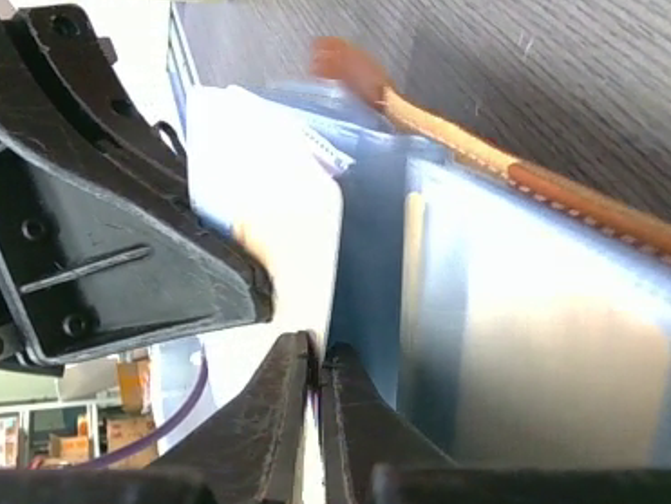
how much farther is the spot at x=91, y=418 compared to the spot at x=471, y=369 ~425.9 cm
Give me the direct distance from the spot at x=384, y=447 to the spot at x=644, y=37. ~8.1 cm
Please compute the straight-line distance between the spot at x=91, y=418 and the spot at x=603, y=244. ~467.4 cm
